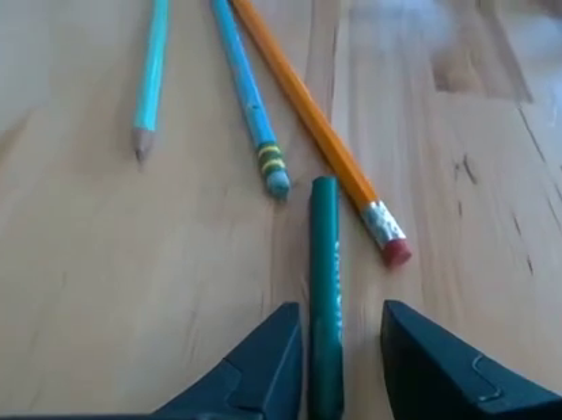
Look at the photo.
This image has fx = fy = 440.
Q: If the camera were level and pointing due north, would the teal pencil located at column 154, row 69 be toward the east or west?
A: West
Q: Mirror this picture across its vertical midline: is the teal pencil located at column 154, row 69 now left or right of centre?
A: Right
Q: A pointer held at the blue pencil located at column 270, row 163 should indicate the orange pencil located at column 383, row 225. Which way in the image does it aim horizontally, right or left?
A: Right
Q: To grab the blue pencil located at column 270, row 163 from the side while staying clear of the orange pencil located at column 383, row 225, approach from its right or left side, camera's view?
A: Left
